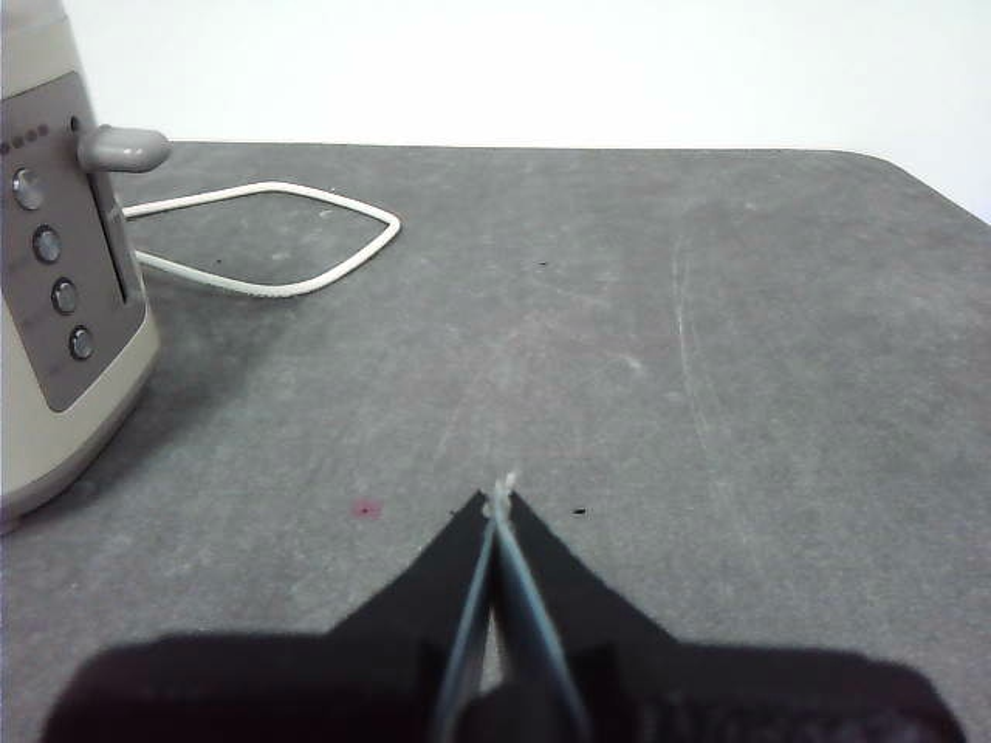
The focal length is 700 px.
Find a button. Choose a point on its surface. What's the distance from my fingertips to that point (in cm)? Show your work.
Where the fingertips would meet: at (507, 503), depth ~ 13.4 cm
Button: at (28, 189), depth ~ 24.0 cm
Ahead = object depth - fingertip depth = 24.0 - 13.4 = 10.6 cm
Right of the fingertips ~ -16.4 cm
Down from the fingertips ~ -8.8 cm
Straight-line distance = sqrt(ahead**2 + right**2 + down**2) = sqrt(10.6**2 + (-16.4)**2 + (-8.8)**2) = 21.4 cm
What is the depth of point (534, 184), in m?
0.632
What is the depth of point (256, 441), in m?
0.321
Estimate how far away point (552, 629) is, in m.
0.082
